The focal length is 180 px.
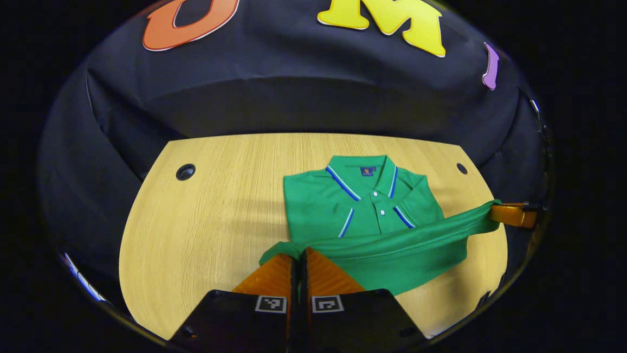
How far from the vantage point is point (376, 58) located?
0.927 feet

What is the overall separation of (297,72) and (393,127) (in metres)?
0.324

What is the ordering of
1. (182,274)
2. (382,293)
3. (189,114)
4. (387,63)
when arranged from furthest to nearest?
(189,114) > (387,63) > (182,274) > (382,293)

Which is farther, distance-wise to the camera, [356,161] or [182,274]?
[356,161]

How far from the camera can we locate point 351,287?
0.081 meters

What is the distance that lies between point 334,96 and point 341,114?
2.43 inches

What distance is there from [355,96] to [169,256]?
558 millimetres

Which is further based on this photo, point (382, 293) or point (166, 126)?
point (166, 126)

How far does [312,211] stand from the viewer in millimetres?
310

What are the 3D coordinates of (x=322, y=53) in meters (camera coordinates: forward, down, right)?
(0.277, -0.291, 0.024)

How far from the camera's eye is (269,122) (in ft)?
1.383

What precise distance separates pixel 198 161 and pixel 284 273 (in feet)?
1.296

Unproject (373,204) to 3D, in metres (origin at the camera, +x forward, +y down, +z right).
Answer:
(0.327, 0.063, 0.121)

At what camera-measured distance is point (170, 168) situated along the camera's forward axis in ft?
1.107

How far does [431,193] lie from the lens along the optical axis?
1.173 feet

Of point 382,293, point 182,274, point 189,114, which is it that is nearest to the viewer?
point 382,293

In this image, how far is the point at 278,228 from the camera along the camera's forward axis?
0.920ft

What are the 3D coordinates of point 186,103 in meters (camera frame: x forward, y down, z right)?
(0.310, -0.213, -0.314)

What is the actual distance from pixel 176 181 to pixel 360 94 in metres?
0.500

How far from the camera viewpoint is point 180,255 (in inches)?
8.25

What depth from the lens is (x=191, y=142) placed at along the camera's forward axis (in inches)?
16.17

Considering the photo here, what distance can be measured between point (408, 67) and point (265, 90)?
359 millimetres

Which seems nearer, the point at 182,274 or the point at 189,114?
the point at 182,274
